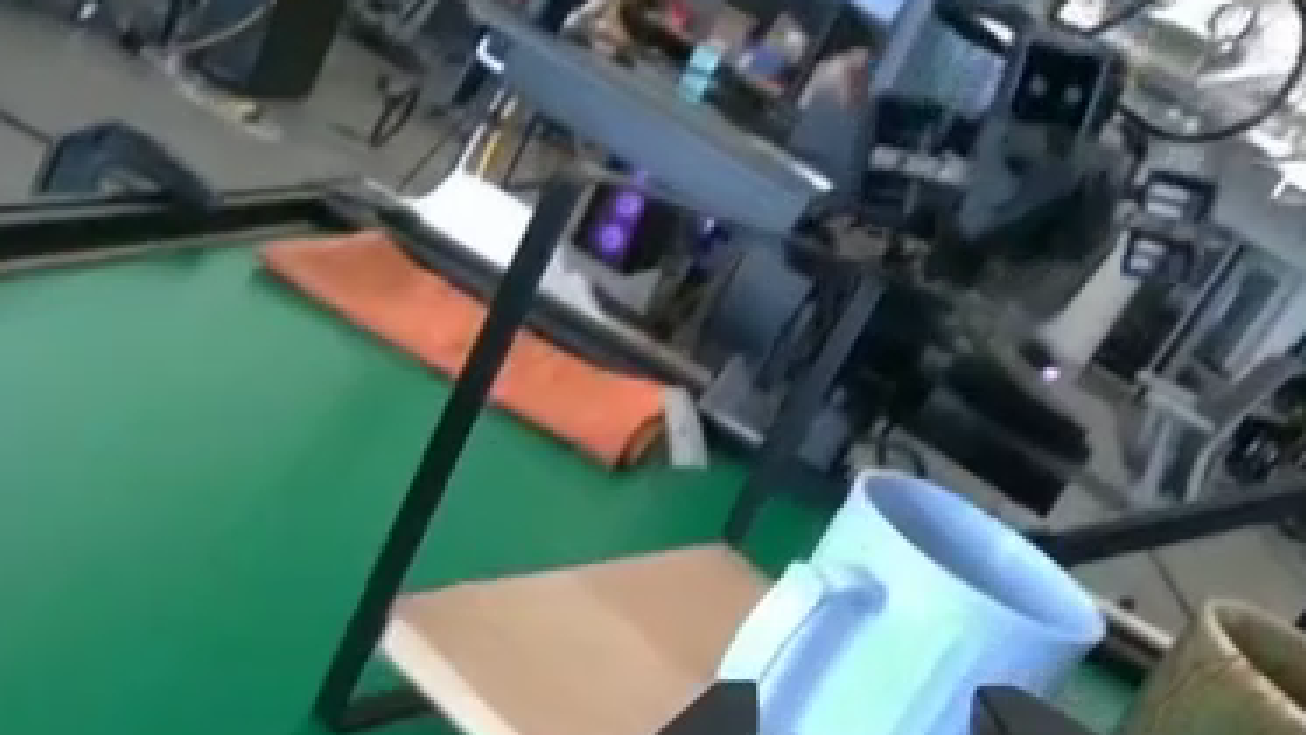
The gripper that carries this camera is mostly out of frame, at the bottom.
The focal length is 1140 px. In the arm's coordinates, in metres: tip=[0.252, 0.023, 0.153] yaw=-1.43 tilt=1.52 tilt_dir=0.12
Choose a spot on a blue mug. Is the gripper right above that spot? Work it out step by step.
Blue mug: pixel (915, 663)
Spot straight below the gripper: below the picture
Gap right in the picture ≈ 0.071 m
Gap up in the picture ≈ 0.181 m
Picture right, in the arm's axes = (cos(yaw), sin(yaw)) = (cos(-1.43), sin(-1.43)) = (0.140, -0.990)
Picture up, in the arm's axes = (-sin(yaw), cos(yaw)) = (0.990, 0.140)
Move = gap right * picture right + gap up * picture up = 0.071 * (0.140, -0.990) + 0.181 * (0.990, 0.140) = (0.189, -0.045) m
Target = tip + move = (0.252, 0.023) + (0.189, -0.045) = (0.441, -0.022) m
Distance to move = sqrt(0.189^2 + (-0.045)^2) = 0.194 m
Lined up (within 0.02 m)? 0.194 >= 0.02, so no
